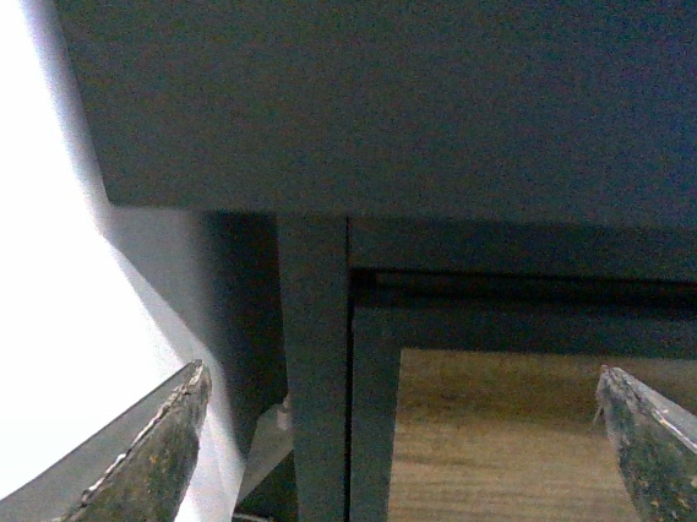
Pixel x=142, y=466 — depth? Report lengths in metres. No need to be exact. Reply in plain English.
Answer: I'd say 0.07 m.
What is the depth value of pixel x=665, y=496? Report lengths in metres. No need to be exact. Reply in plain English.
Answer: Close to 0.08 m.
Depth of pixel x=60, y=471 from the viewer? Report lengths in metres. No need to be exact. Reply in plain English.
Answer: Pixel x=60, y=471 sits about 0.07 m away.
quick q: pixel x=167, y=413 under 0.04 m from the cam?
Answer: no
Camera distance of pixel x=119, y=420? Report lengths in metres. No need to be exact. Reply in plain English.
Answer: 0.08 m or so.
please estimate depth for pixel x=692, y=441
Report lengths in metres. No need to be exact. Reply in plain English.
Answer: It's roughly 0.07 m from the lens.
